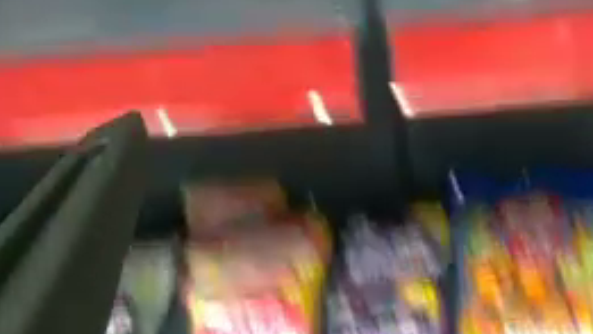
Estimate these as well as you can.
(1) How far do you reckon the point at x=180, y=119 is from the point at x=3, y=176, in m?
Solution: 0.523 metres
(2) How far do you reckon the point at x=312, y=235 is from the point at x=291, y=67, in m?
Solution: 0.446 metres
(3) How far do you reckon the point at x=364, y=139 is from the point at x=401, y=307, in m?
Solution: 0.177 metres
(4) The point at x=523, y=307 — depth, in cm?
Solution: 65.0 centimetres
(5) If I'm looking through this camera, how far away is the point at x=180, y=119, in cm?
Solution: 37.0 centimetres
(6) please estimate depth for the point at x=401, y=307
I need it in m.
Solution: 0.697 metres
